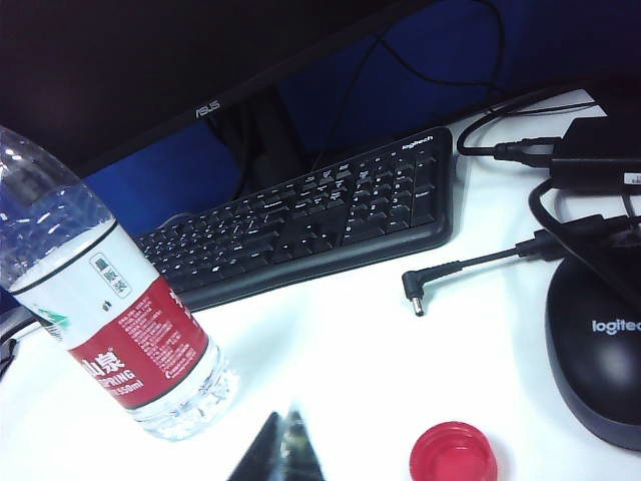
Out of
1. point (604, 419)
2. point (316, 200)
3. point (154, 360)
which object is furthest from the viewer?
point (316, 200)

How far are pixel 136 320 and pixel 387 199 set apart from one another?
208 mm

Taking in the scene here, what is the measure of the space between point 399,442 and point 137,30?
15.76 inches

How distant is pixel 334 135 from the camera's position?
58.7 centimetres

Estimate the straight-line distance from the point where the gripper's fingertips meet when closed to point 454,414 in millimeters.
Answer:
139

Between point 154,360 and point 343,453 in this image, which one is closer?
point 343,453

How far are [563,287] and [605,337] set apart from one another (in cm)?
3.5

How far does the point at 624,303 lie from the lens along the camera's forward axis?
0.553 ft

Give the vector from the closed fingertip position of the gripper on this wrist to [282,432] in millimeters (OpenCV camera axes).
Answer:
(-15, 68, 153)

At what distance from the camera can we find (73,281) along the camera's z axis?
8.96 inches

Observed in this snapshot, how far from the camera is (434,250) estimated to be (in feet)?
1.059

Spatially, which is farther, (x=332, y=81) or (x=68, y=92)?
(x=332, y=81)

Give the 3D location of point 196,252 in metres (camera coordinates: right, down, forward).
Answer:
(-0.133, 0.013, 0.467)

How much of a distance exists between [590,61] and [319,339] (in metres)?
0.418

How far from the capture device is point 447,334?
9.92 inches

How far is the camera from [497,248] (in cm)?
29.4

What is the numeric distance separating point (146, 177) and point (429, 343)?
0.556m

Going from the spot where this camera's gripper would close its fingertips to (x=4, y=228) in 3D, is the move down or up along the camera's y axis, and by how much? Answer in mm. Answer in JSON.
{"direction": "up", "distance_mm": 42}

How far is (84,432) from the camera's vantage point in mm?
337

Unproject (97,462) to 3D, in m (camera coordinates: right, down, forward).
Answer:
(-0.150, 0.147, 0.301)

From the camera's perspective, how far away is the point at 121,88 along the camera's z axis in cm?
45.0

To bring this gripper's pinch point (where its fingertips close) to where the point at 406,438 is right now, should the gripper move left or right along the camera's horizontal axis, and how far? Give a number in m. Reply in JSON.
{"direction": "right", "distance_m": 0.046}

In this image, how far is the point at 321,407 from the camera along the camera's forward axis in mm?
250

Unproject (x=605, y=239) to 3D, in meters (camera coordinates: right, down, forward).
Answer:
(0.137, 0.000, 0.225)

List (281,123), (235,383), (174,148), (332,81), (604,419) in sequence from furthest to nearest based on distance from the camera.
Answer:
1. (174,148)
2. (332,81)
3. (281,123)
4. (235,383)
5. (604,419)

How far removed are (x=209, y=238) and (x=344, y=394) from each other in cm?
27.6

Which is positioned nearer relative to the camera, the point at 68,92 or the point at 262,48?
the point at 262,48
